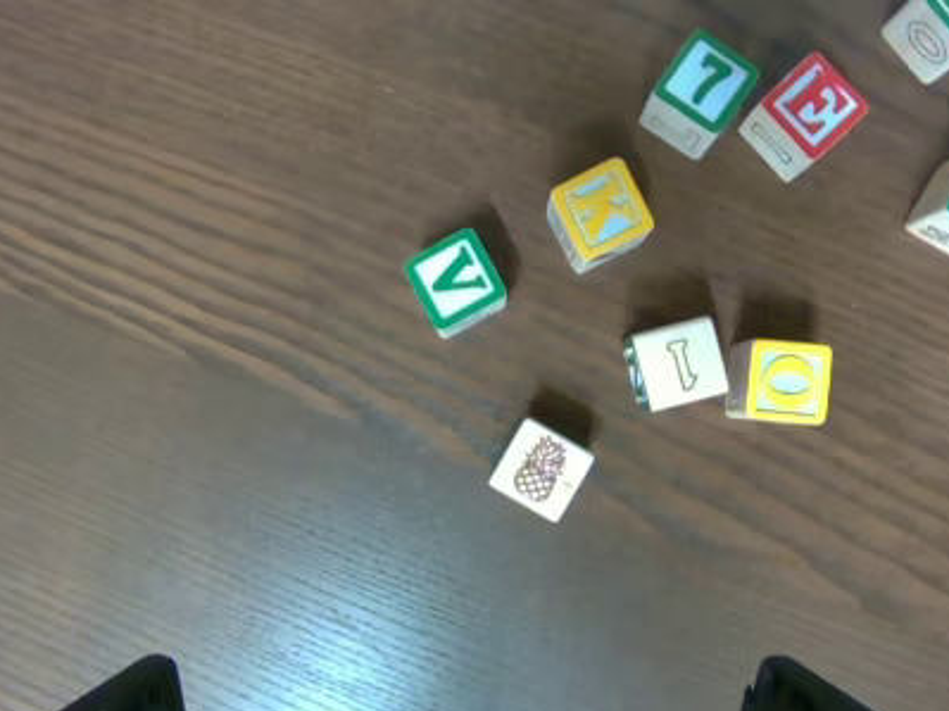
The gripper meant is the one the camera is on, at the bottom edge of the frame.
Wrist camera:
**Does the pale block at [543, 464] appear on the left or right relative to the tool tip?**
right

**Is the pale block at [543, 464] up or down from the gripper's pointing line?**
down

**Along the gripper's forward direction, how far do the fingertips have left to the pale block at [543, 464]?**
18.5cm

